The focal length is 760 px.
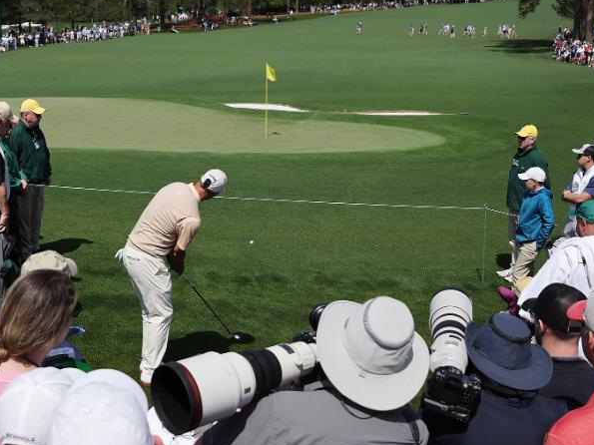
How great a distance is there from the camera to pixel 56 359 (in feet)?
13.5

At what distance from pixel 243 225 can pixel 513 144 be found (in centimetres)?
1217

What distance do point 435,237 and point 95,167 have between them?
890cm

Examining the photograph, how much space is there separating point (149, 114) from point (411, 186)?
1356 cm

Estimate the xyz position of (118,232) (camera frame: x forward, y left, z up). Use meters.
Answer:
(11.99, 2.86, -0.17)

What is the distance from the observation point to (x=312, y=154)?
1999 centimetres

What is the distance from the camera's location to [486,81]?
40354 millimetres

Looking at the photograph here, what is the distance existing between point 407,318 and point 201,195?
13.3 feet

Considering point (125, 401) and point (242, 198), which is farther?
point (242, 198)

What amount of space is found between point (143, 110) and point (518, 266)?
20.4 m

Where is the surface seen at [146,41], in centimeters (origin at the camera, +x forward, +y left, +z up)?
(6644, 1331, 1599)

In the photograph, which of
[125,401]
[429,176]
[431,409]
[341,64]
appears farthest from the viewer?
[341,64]

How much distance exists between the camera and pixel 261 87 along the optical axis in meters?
39.7

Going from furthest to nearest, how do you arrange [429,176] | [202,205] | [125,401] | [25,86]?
[25,86] → [429,176] → [202,205] → [125,401]

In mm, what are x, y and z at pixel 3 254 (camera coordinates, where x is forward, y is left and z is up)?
(7048, 2800, -309)

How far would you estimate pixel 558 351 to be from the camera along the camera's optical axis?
456 cm

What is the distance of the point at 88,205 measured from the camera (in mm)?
13900

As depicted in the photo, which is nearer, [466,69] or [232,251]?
[232,251]

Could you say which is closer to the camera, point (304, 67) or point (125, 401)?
point (125, 401)

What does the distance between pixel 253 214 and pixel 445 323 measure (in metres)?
9.96

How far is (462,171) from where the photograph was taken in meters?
18.6

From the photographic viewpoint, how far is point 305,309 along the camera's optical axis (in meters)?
9.15

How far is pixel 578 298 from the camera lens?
4.53m
